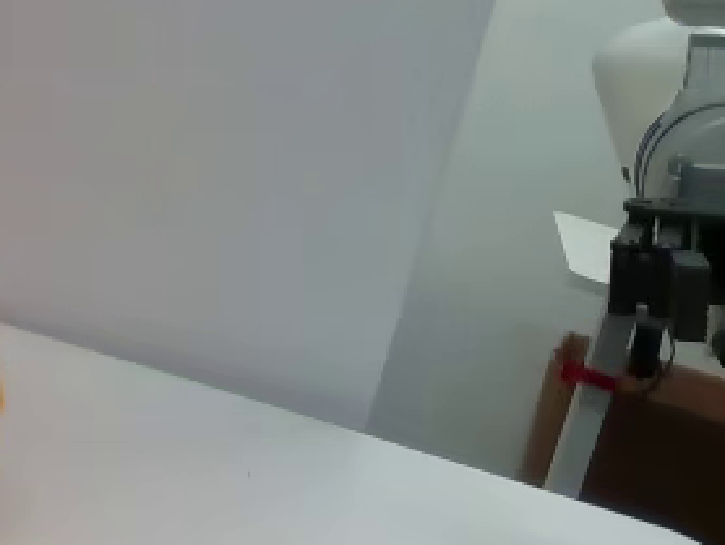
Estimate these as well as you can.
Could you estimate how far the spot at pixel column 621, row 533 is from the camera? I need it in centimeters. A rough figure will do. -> Approx. 83cm.
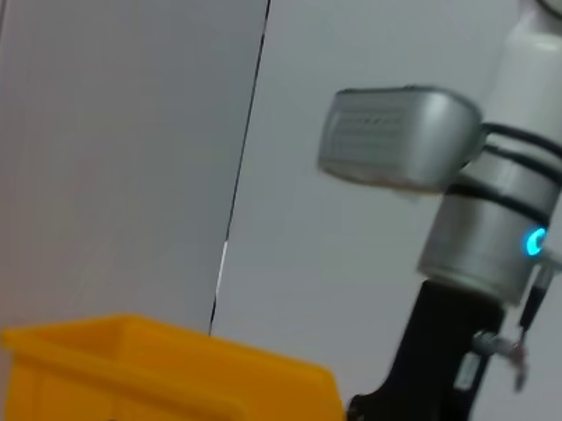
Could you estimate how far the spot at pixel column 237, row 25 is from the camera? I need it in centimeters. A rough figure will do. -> Approx. 90cm.
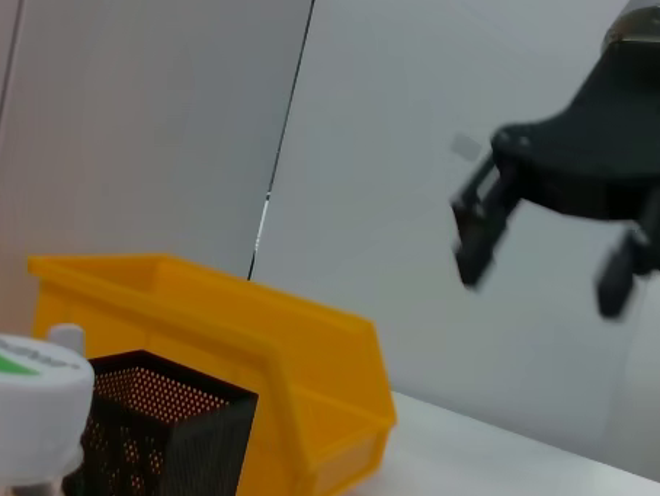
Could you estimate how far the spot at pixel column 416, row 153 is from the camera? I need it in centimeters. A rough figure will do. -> Approx. 89cm.
